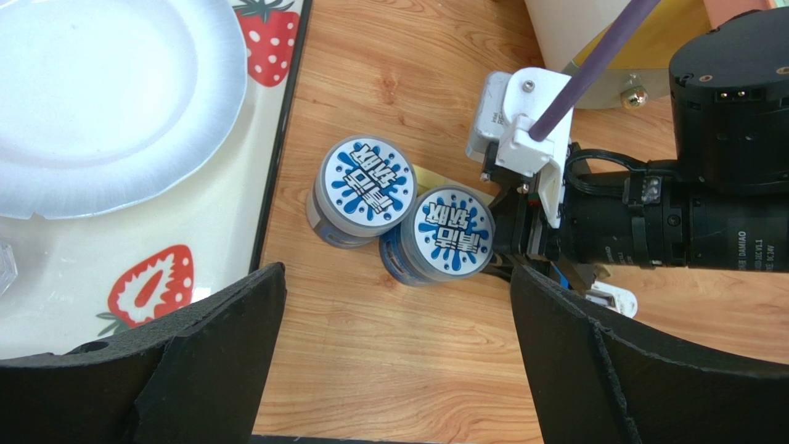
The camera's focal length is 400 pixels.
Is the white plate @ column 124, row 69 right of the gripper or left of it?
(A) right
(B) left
(B)
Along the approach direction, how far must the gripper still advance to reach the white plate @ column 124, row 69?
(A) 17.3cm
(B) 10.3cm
(A)
